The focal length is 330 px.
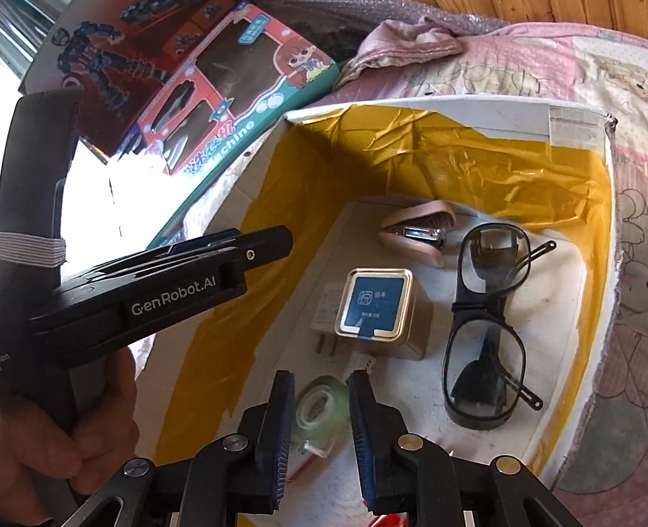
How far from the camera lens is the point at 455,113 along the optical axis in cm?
15.8

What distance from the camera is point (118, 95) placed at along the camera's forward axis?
504 mm

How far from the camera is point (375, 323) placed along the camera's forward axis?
192mm

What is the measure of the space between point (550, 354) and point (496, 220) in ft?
0.350

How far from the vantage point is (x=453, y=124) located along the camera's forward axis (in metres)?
0.166

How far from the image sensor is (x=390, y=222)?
0.860 feet

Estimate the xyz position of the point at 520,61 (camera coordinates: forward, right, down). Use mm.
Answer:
(292, 241, -258)

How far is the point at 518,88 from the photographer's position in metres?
0.278

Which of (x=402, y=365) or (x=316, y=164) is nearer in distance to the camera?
(x=402, y=365)

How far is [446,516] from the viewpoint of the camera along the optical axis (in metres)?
0.047

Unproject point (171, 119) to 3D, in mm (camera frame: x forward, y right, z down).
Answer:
(501, -270, -266)

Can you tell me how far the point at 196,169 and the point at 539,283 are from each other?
0.447m

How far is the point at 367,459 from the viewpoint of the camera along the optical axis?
0.238 ft

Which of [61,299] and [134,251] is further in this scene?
[134,251]

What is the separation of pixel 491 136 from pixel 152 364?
0.850ft

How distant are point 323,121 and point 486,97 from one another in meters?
0.119

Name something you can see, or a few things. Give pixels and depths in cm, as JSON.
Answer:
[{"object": "green tape roll", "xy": [318, 406], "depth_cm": 20.7}, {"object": "gold-rimmed blue tin", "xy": [379, 306], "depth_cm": 19.6}]

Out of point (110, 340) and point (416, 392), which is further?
point (416, 392)
